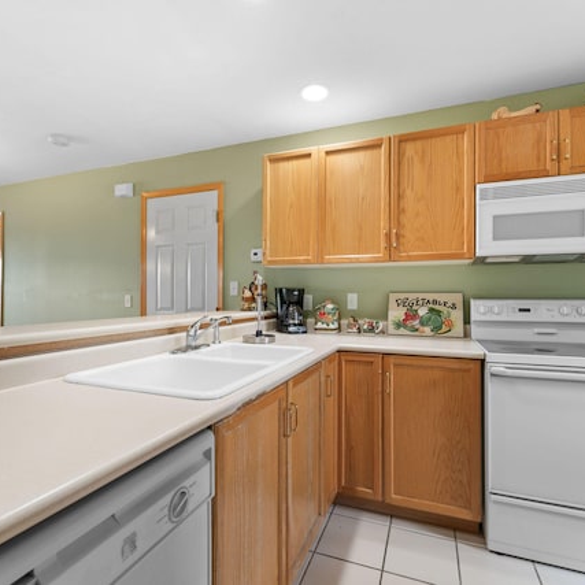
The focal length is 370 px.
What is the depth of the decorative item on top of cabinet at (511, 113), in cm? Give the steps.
Endpoints: (491, 113), (541, 107)
Real size ≈ 27.2 cm
Apparent size = √((541 − 491)² + (113 − 107)²) = 50 px
Depth = focal length × real size ÷ apparent size = 370 × 27.2 ÷ 50 = 201.3 cm
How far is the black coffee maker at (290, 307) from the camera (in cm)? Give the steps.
Endpoints: (289, 287), (291, 333)
Real size ≈ 32.1 cm
Apparent size = √((291 − 289)² + (333 − 287)²) = 46 px
Depth = focal length × real size ÷ apparent size = 370 × 32.1 ÷ 46 = 258.2 cm
